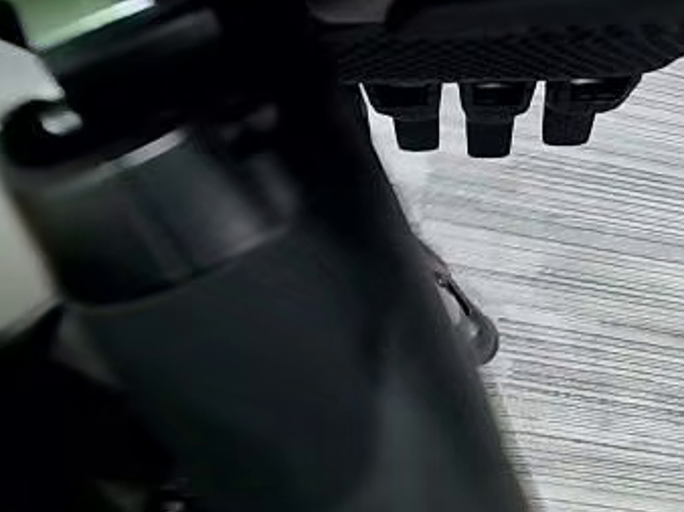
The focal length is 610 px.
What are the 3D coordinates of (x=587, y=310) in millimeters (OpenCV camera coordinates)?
(274, 61, 651)

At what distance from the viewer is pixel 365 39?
2.86 inches

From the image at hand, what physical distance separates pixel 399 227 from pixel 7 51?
0.763m

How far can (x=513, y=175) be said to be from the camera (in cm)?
68.1

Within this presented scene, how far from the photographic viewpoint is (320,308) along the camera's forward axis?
6.0cm

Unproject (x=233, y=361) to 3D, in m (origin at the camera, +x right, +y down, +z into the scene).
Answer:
(-0.010, 0.010, 0.063)

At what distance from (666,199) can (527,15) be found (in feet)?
2.308

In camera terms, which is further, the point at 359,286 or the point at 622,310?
the point at 622,310

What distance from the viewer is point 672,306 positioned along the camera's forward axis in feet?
2.122

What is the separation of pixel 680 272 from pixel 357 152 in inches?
27.73

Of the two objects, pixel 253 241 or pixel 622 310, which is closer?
pixel 253 241

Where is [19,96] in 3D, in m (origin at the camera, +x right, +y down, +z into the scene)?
(-0.326, -0.164, 0.707)

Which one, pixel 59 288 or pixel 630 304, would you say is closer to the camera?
pixel 59 288

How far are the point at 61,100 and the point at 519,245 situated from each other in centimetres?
64.2

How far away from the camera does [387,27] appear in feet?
0.227

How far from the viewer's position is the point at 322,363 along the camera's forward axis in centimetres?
6.3

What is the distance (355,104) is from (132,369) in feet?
0.282

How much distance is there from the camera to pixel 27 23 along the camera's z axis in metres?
0.061

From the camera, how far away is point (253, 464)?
69mm

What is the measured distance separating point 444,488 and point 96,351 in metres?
0.041

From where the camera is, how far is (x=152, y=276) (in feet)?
0.196
